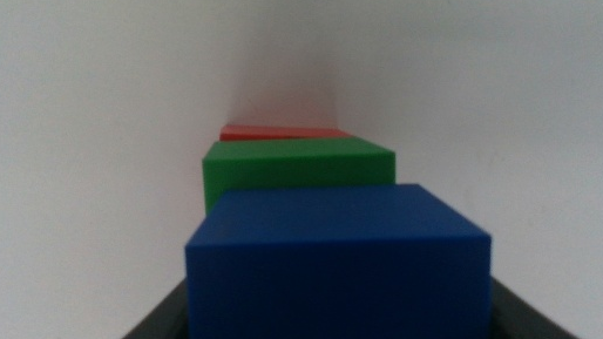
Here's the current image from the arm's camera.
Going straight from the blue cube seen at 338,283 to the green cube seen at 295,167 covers 5.9 centimeters.
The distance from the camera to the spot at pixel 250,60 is 22.5 centimeters.
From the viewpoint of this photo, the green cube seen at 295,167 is 14.7 centimeters away.
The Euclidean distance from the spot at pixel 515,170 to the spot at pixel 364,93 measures 8.0 centimeters.
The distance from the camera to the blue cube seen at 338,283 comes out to 9.2 centimeters.
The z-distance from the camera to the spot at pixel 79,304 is 23.3 centimeters.
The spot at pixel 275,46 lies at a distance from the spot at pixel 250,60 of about 1.2 centimeters.
